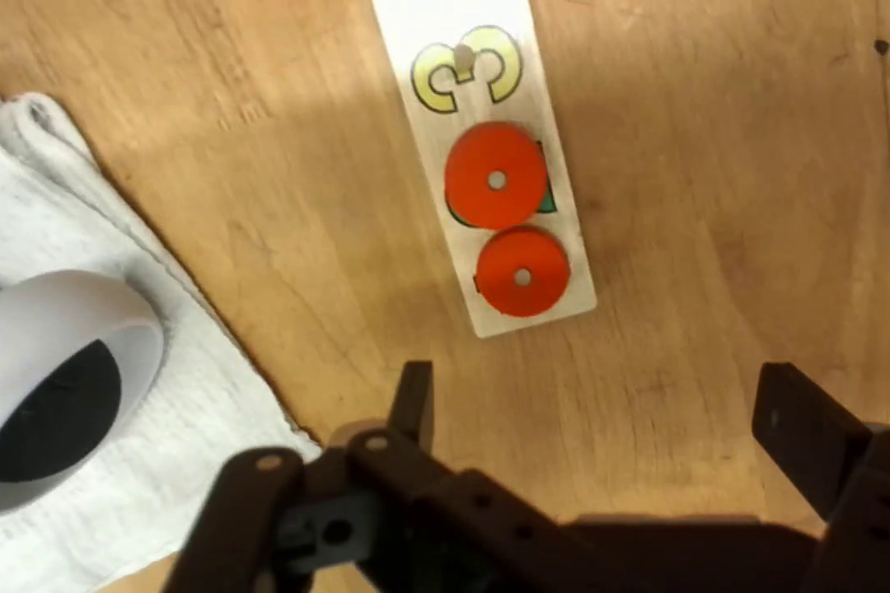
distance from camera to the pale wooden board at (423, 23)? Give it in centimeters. 22.4
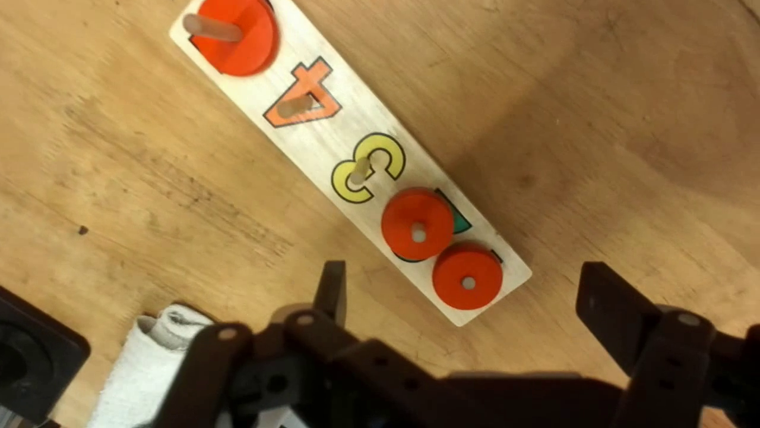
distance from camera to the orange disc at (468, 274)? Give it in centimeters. 22.5
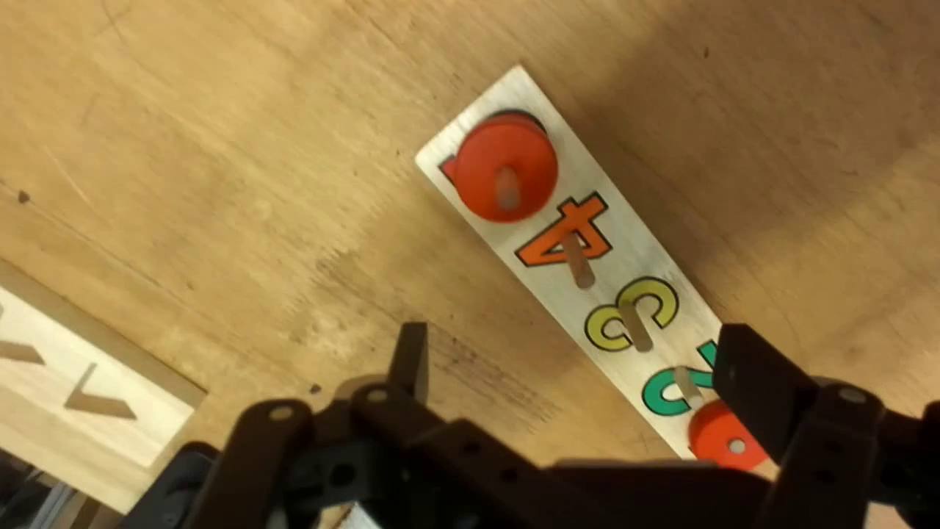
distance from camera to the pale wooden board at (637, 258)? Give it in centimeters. 23.0
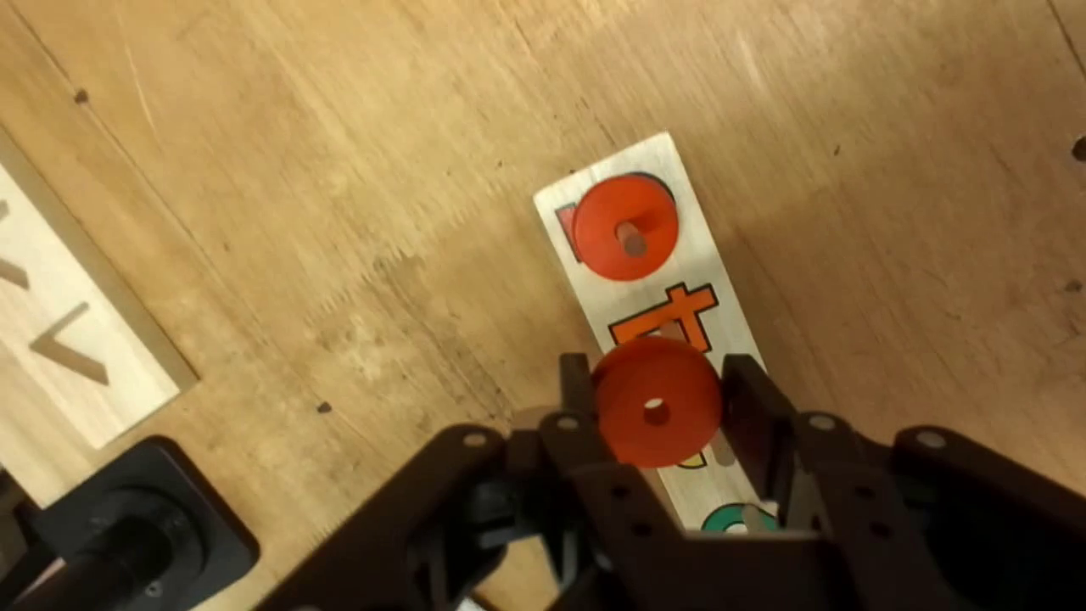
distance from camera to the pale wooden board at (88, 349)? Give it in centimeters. 25.6
